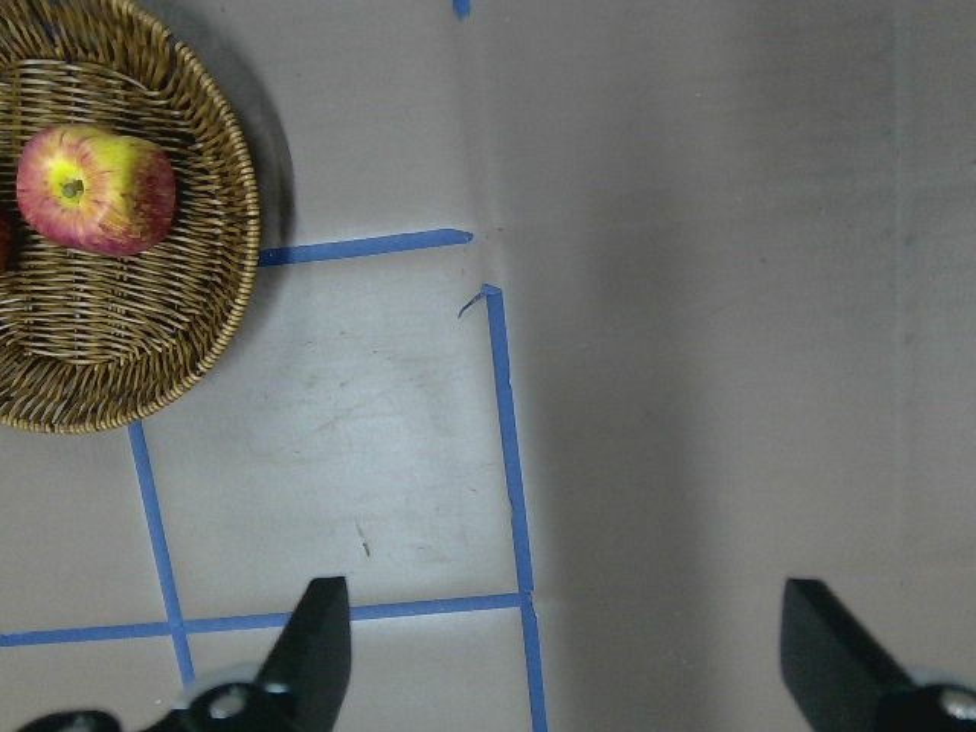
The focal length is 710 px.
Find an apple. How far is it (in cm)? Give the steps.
Position in the image: (96, 189)
Edges: (83, 249), (108, 130)
Size in pixels = √((108 − 83)² + (249 − 130)²) = 122 px
Real size ≈ 6.2 cm
Distance = focal length × real size / size in pixels = 710 × 6.2 / 122 = 36.1 cm
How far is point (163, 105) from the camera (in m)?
0.404
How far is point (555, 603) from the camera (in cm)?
46.5
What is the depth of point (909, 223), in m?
0.406
